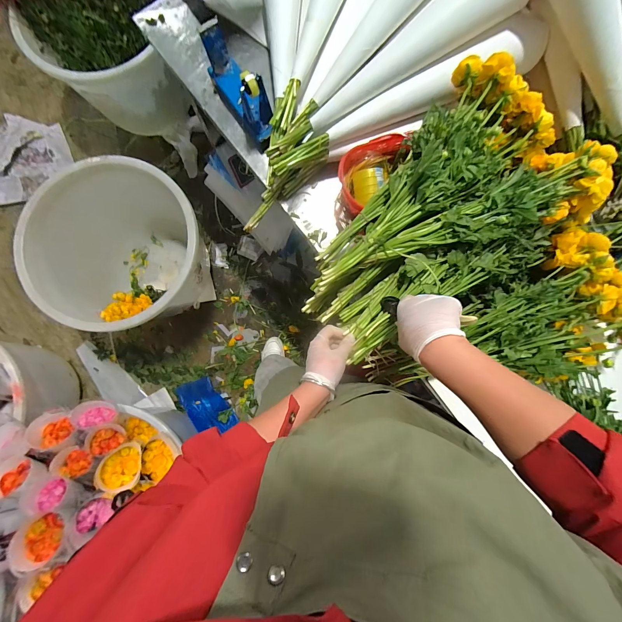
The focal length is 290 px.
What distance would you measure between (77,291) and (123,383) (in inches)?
17.42

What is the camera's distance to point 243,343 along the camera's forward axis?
1.364 metres

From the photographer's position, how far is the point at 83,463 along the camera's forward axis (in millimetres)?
916

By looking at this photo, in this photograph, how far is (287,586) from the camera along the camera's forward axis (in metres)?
0.160

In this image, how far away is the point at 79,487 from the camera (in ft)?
2.883

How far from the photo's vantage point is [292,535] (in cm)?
18.0

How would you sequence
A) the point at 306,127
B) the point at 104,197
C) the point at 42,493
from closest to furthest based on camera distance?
the point at 306,127 < the point at 42,493 < the point at 104,197

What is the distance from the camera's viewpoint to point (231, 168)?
1.050m

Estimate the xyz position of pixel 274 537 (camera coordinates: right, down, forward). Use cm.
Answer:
(-2.3, 13.9, 18.0)

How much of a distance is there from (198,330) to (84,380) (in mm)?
569

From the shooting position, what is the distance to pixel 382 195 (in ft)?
1.715

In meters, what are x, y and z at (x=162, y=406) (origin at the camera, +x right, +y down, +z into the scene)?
(-0.672, 0.432, 1.329)

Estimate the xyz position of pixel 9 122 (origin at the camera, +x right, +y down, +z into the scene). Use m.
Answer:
(-1.568, -0.980, 1.525)

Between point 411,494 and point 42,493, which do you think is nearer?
point 411,494

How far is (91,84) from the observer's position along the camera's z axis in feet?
3.803

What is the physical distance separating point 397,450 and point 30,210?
129.1 centimetres

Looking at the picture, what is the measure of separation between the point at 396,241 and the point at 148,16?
79.2 cm

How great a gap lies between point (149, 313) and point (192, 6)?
0.815 m

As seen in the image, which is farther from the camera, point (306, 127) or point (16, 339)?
point (16, 339)

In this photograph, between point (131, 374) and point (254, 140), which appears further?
point (131, 374)

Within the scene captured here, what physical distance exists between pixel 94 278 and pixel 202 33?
3.516 ft

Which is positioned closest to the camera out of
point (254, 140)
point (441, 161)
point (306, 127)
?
point (441, 161)

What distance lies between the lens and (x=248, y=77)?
52.5 centimetres
